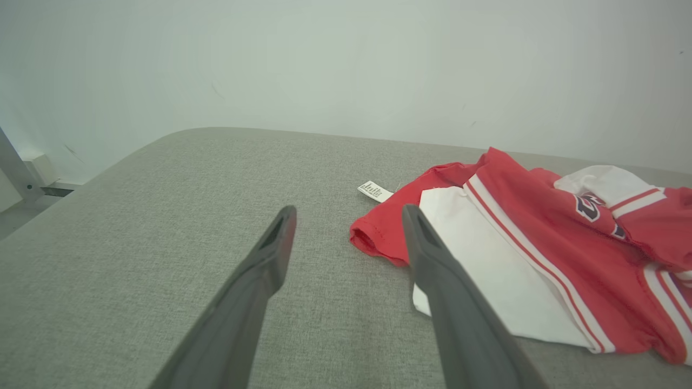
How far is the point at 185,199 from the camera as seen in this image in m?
0.269

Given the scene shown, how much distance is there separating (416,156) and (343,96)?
27.9 cm

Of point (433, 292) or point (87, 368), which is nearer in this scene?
point (433, 292)

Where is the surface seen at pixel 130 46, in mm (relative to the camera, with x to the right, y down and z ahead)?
(-461, -343, 535)

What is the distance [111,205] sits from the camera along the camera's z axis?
26.1 centimetres

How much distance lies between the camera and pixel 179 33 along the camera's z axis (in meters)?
0.521

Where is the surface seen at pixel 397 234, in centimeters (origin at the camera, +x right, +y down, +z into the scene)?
(4.3, 2.4, 22.3)

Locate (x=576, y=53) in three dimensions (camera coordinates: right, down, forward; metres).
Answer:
(0.464, -0.310, 0.504)

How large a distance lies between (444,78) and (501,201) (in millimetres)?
407

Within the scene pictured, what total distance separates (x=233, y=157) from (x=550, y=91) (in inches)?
25.40

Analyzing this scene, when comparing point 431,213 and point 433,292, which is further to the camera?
point 431,213

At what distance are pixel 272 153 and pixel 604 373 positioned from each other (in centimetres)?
38.4

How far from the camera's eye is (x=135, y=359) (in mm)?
156

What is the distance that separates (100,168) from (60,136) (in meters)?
0.119

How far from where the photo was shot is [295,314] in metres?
0.181

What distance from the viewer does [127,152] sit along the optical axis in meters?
0.668

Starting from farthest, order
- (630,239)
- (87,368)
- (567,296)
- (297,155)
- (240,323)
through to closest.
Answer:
(297,155), (630,239), (567,296), (87,368), (240,323)

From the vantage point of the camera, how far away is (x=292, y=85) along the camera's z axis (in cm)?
56.7

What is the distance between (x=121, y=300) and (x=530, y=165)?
502 millimetres

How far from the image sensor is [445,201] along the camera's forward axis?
257 mm

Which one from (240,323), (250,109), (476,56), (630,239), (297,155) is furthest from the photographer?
(250,109)

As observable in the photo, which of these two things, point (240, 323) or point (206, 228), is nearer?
point (240, 323)

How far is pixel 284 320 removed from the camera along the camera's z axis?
0.582ft
